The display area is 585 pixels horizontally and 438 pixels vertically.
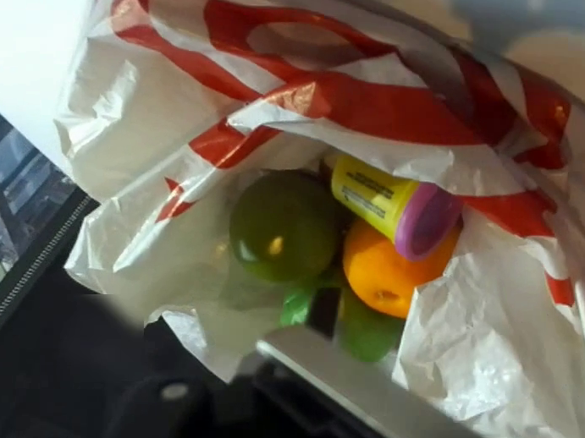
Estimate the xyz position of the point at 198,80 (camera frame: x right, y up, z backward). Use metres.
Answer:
(-0.044, 0.067, -0.312)

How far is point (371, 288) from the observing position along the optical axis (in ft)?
1.109

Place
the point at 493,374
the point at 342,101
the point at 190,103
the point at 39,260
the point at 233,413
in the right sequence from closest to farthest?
the point at 233,413 → the point at 342,101 → the point at 493,374 → the point at 190,103 → the point at 39,260

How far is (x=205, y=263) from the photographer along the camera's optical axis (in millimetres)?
375

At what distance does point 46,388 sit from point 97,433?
109 millimetres

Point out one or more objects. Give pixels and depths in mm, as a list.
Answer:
- plastic bag (392, 106): 234 mm
- purple-lidded yellow container (375, 199): 298 mm

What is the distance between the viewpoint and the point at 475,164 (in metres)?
0.229

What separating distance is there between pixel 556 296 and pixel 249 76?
6.55 inches

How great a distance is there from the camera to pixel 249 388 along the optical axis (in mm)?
115

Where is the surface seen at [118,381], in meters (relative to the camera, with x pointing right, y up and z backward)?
(-0.284, -0.273, -1.100)

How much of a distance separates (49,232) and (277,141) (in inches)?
36.55

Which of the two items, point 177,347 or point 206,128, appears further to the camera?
point 177,347

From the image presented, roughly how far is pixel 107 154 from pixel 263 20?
131mm

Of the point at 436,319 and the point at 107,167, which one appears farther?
the point at 107,167

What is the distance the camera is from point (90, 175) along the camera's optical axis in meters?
0.366

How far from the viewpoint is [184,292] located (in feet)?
1.269

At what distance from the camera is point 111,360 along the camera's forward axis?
1108 millimetres

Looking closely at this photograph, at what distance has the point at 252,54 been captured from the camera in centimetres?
26.3
